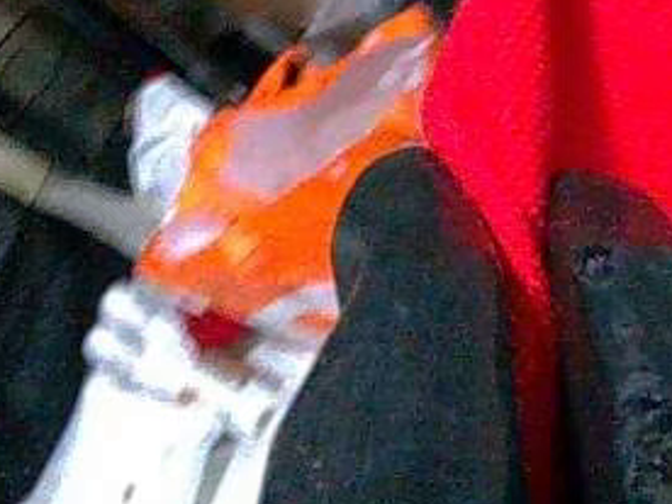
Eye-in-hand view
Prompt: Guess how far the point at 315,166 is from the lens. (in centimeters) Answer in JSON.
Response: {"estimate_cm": 91.5}

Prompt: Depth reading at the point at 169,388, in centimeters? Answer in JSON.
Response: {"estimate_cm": 124.5}

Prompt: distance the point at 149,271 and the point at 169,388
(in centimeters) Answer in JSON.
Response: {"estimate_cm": 27.7}

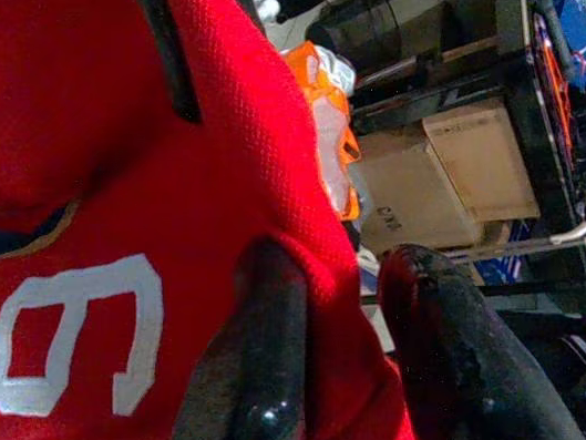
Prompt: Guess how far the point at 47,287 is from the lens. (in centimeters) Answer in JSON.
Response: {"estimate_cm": 17.9}

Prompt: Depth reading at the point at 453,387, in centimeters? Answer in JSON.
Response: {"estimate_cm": 6.0}

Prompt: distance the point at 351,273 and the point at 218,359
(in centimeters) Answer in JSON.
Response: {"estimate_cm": 3.3}

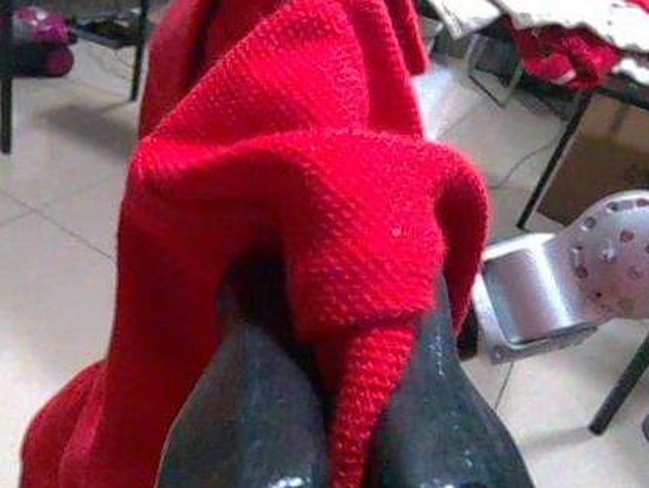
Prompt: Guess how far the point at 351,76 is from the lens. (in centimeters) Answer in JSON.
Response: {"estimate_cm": 8.5}

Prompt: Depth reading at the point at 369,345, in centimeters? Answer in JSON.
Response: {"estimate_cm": 6.2}

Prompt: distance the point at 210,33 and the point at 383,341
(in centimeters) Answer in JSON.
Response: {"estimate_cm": 8.8}

